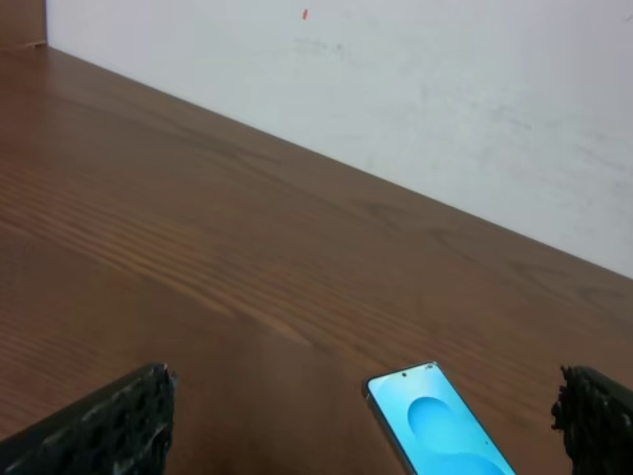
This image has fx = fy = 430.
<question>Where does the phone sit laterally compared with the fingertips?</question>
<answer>2.0 inches right</answer>
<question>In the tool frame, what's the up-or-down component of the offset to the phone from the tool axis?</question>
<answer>6.6 inches down</answer>
